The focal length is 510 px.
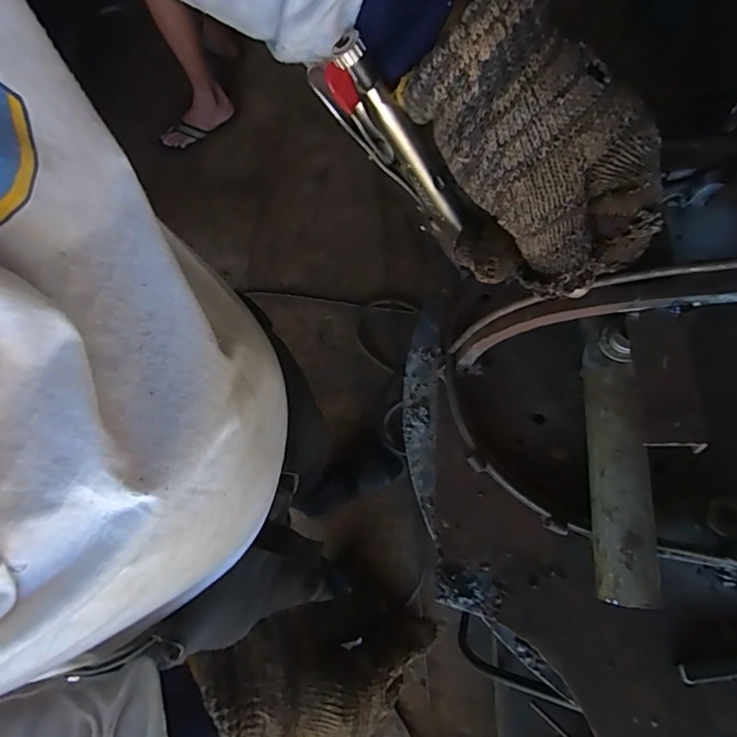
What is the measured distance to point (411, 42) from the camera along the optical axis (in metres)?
0.225

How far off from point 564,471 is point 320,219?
127.8 centimetres

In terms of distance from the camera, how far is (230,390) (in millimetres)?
259

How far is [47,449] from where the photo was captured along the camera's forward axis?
20.0 cm

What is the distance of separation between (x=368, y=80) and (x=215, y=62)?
169.6 centimetres

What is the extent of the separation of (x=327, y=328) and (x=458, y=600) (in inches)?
41.90

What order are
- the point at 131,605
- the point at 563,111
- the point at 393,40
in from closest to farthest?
the point at 563,111
the point at 393,40
the point at 131,605

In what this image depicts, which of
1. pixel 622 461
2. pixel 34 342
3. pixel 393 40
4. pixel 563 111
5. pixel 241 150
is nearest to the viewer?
pixel 34 342

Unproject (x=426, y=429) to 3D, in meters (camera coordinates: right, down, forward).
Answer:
(0.043, 0.045, 0.376)

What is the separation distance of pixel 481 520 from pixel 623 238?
0.643 ft

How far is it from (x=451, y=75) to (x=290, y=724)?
37.6 cm

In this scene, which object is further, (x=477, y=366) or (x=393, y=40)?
(x=477, y=366)

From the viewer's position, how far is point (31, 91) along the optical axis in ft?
0.584

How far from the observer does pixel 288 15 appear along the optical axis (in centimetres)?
24.0

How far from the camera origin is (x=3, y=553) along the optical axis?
0.204 meters

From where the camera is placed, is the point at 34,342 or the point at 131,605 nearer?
the point at 34,342

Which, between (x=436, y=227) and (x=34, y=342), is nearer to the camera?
(x=34, y=342)

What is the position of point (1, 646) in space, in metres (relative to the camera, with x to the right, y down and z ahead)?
(-0.150, 0.114, 0.208)

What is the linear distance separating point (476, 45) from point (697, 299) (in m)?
0.158

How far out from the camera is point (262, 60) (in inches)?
61.66

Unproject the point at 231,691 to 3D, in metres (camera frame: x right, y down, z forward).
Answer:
(-0.087, 0.205, 0.323)

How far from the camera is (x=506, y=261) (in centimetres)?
26.9

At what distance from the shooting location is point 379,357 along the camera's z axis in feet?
4.209
